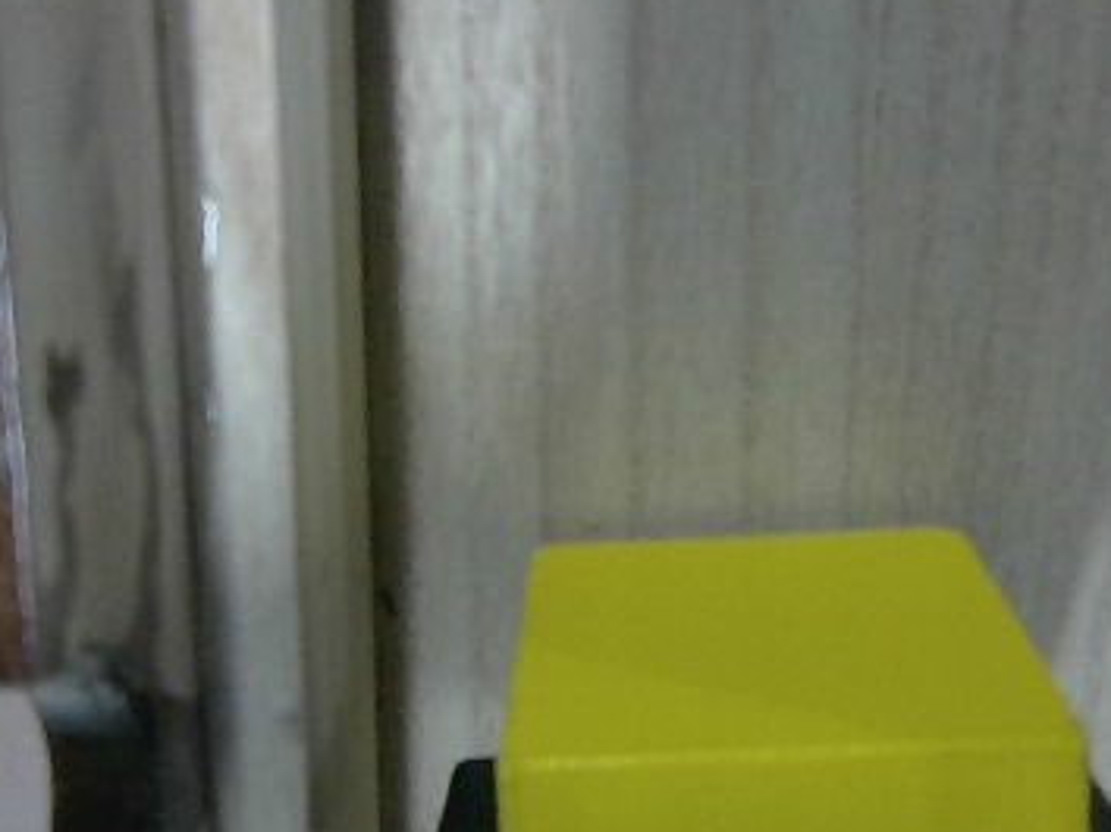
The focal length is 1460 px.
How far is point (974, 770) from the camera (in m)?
0.121
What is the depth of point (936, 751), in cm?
12.1
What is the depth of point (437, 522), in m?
0.167
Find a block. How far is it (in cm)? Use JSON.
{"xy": [792, 773], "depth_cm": 12.1}
